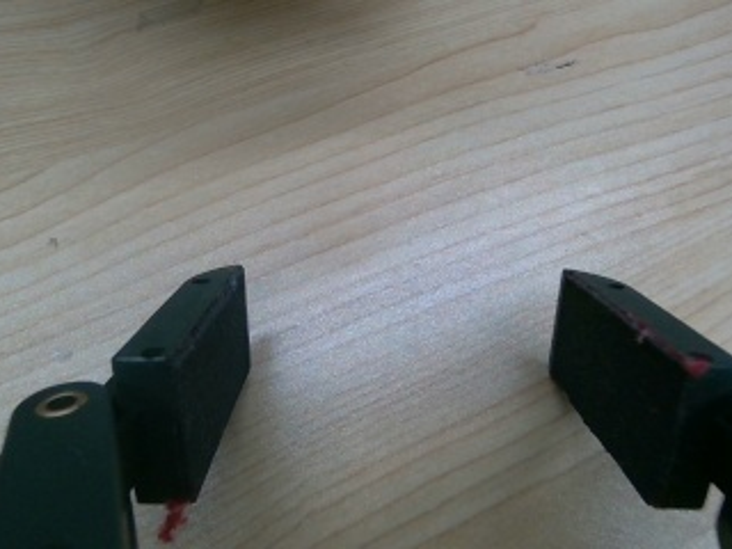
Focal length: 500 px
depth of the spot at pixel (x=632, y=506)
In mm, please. 93mm
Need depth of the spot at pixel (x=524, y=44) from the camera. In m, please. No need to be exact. 0.16m
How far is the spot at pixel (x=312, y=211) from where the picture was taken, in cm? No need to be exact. 12cm
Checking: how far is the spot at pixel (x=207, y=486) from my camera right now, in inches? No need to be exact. 4in
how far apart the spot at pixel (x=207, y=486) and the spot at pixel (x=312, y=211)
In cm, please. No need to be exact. 7cm
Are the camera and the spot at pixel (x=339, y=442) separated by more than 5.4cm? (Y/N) Y
